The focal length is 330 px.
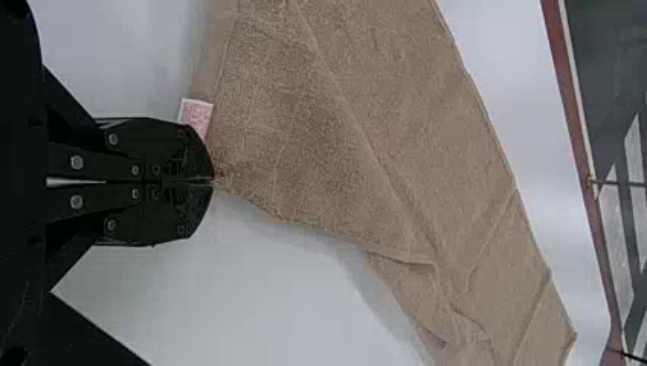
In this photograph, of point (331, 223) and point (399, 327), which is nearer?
point (331, 223)

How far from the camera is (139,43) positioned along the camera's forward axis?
181 mm

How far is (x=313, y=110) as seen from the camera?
23.2 centimetres

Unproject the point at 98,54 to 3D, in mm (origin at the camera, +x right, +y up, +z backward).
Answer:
(-117, 66, -170)

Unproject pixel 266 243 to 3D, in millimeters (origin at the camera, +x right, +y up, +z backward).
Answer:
(-41, -44, -237)

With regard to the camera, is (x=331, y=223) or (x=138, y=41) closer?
(x=138, y=41)

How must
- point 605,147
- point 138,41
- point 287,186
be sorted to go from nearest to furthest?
point 138,41 < point 287,186 < point 605,147

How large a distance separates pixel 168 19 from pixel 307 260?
0.19 m

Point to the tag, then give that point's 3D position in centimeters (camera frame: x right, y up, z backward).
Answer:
(197, 115), at (-7.3, 3.9, -19.1)

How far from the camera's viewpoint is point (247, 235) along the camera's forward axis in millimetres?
229

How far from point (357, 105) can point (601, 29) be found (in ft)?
12.67

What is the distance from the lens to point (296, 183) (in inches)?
9.39

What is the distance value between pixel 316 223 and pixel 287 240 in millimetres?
25

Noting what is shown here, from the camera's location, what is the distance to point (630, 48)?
3.49 m

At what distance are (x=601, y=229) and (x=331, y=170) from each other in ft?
13.90

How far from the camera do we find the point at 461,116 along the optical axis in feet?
1.14

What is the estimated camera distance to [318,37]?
0.24 m

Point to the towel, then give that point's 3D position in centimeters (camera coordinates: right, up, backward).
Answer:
(344, 138), at (1.5, 3.3, -24.7)

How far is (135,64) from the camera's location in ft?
0.59
